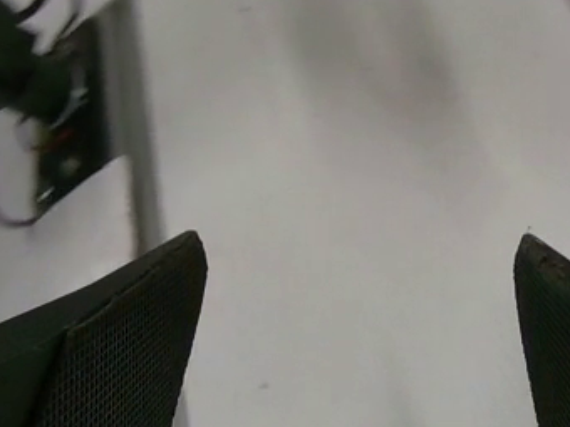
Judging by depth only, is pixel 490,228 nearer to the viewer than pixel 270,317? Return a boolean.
true

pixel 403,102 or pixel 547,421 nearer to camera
pixel 547,421

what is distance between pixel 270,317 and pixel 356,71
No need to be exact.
7 in

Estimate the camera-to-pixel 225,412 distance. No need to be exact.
17 in

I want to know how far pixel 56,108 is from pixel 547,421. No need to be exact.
23 in

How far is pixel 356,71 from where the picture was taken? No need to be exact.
18 in

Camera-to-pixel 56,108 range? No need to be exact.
25 in

